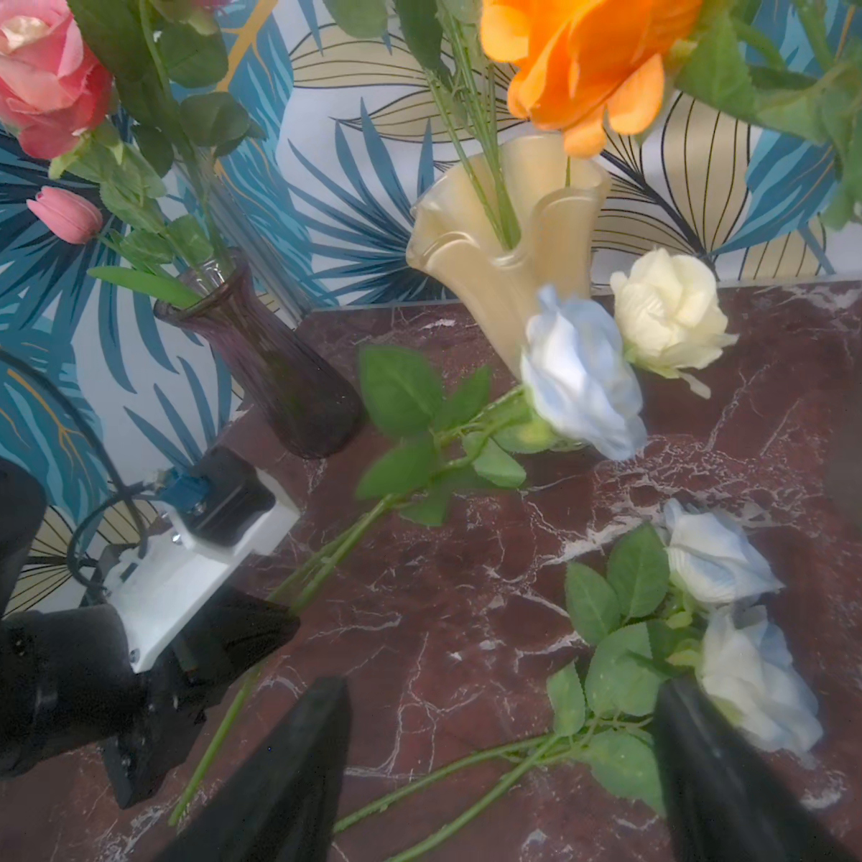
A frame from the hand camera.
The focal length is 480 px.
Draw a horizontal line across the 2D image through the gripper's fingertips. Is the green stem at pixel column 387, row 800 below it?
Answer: yes
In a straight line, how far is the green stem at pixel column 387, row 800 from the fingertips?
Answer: approx 322mm
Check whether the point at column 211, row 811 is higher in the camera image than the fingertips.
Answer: no
